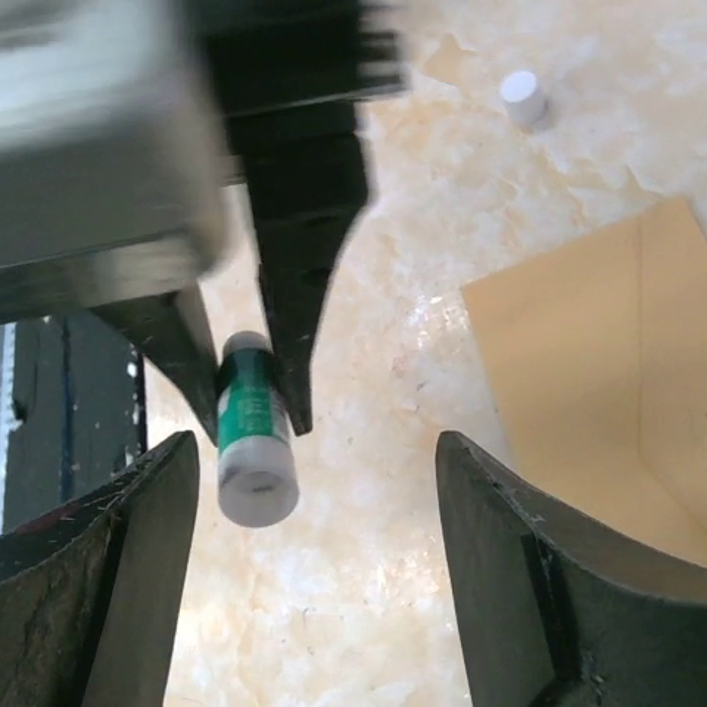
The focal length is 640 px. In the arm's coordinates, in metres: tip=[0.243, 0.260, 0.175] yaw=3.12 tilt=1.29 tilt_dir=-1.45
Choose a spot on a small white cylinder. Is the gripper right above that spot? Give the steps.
Small white cylinder: at (258, 486)
Where the gripper would land: (479, 529)
Gap right in the image ~ -0.015 m
Gap up in the image ~ -0.008 m (measured parallel to the ground, though from here the point appears above the landing spot)
Image right, in the arm's axes = (cos(yaw), sin(yaw)) = (cos(3.12), sin(3.12)) = (-1.000, 0.022)
Image up, in the arm's axes = (-sin(yaw), cos(yaw)) = (-0.022, -1.000)
Move = gap right * image right + gap up * image up = -0.015 * (-1.000, 0.022) + (-0.008) * (-0.022, -1.000) = (0.015, 0.008) m
Target = tip + move = (0.243, 0.260) + (0.015, 0.008) = (0.258, 0.268) m
Length of the move = sqrt(0.015**2 + 0.008**2) = 0.017 m
Lined up (within 0.02 m)? 0.017 < 0.02, so yes
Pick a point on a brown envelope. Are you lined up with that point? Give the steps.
Brown envelope: at (657, 426)
Where the gripper would land: (479, 529)
Gap right in the image ~ 0.079 m
Gap up in the image ~ 0.037 m
Image right, in the arm's axes = (cos(yaw), sin(yaw)) = (cos(3.12), sin(3.12)) = (-1.000, 0.022)
Image up, in the arm's axes = (-sin(yaw), cos(yaw)) = (-0.022, -1.000)
Move = gap right * image right + gap up * image up = 0.079 * (-1.000, 0.022) + 0.037 * (-0.022, -1.000) = (-0.080, -0.035) m
Target = tip + move = (0.243, 0.260) + (-0.080, -0.035) = (0.163, 0.225) m
Length of the move = sqrt((-0.080)**2 + (-0.035)**2) = 0.087 m
Lined up (within 0.02 m)? 0.087 >= 0.02, so no
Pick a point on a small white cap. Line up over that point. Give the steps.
Small white cap: at (523, 96)
Where the gripper would land: (479, 529)
Gap right in the image ~ 0.047 m
Gap up in the image ~ 0.211 m
Image right, in the arm's axes = (cos(yaw), sin(yaw)) = (cos(3.12), sin(3.12)) = (-1.000, 0.022)
Image up, in the arm's axes = (-sin(yaw), cos(yaw)) = (-0.022, -1.000)
Move = gap right * image right + gap up * image up = 0.047 * (-1.000, 0.022) + 0.211 * (-0.022, -1.000) = (-0.052, -0.210) m
Target = tip + move = (0.243, 0.260) + (-0.052, -0.210) = (0.191, 0.050) m
Length of the move = sqrt((-0.052)**2 + (-0.210)**2) = 0.216 m
Lined up before moving (within 0.02 m)? 0.216 >= 0.02, so no
